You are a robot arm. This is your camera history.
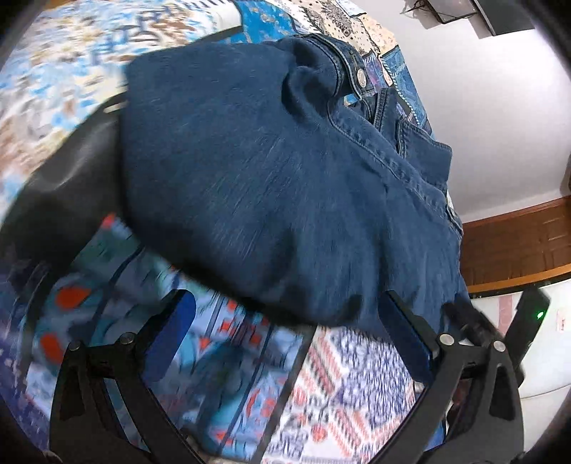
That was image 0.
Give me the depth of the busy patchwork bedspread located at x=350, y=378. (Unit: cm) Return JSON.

{"answer_cm": 14.2}

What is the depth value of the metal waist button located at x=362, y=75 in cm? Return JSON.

{"answer_cm": 13.5}

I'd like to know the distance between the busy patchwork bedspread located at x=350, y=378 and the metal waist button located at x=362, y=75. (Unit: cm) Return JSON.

{"answer_cm": 24.3}

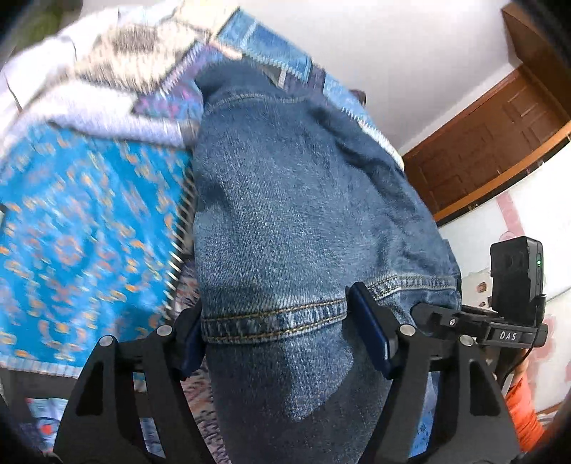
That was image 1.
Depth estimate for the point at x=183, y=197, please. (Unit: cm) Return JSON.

{"answer_cm": 19.5}

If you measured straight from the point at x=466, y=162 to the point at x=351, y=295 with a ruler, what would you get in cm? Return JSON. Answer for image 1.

{"answer_cm": 212.3}

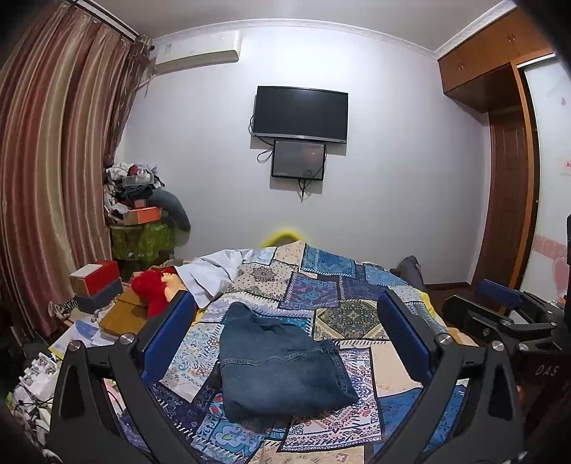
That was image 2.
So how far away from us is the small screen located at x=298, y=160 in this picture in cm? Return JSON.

{"answer_cm": 162.8}

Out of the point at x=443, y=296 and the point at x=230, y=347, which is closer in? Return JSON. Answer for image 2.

{"answer": "point at x=230, y=347"}

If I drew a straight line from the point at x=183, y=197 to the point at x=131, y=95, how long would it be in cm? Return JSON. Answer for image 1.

{"answer_cm": 19.4}

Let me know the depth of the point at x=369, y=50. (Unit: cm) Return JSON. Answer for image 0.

{"answer_cm": 36.3}

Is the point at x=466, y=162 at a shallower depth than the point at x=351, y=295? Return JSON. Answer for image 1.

{"answer": false}

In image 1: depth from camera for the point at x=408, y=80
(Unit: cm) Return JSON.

{"answer_cm": 122.7}

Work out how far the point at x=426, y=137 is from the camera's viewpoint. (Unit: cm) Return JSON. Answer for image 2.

{"answer_cm": 161.1}

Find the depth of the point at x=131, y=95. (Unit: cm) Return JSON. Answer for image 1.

{"answer_cm": 20.5}

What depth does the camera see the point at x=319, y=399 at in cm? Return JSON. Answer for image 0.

{"answer_cm": 12.7}

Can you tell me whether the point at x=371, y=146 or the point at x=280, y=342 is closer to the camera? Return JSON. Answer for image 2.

{"answer": "point at x=280, y=342"}

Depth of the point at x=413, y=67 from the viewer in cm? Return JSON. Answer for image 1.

{"answer_cm": 110.5}

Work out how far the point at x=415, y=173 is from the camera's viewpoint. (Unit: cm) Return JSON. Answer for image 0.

{"answer_cm": 25.0}

